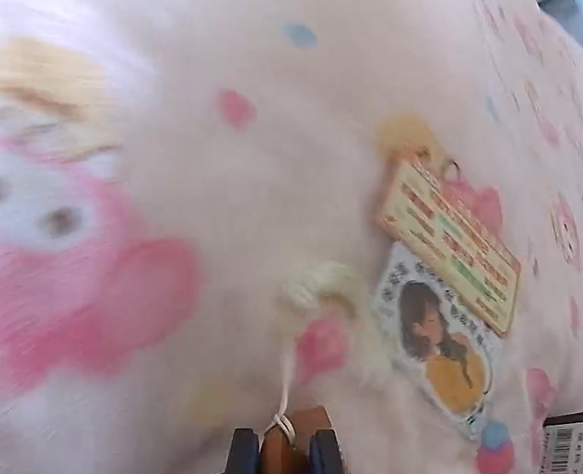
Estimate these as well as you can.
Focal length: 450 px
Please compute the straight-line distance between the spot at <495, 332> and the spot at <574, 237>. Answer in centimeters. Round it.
It's about 24 centimeters.
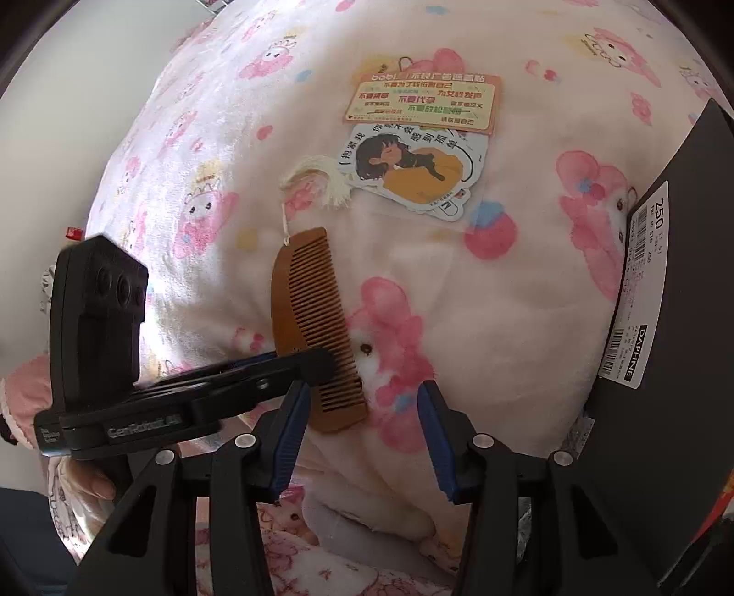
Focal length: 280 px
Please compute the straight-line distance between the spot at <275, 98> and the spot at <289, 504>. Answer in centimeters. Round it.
It's about 36 centimeters.
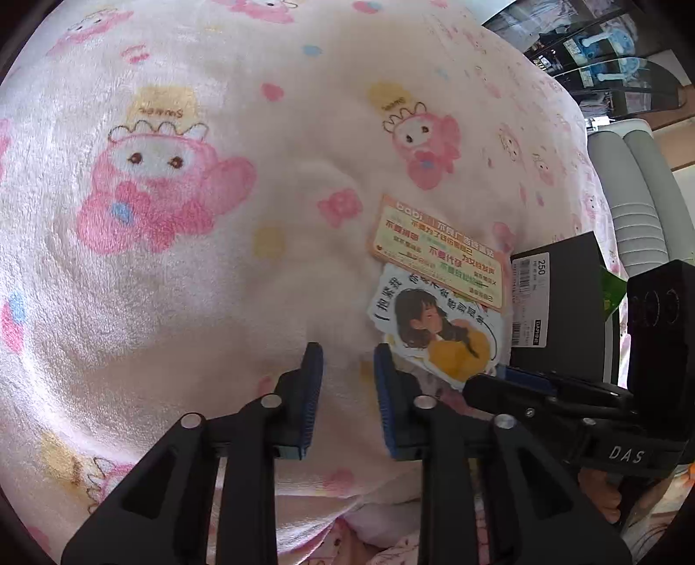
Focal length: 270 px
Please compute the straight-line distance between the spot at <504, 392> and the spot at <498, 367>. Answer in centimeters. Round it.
It's about 4 centimeters.
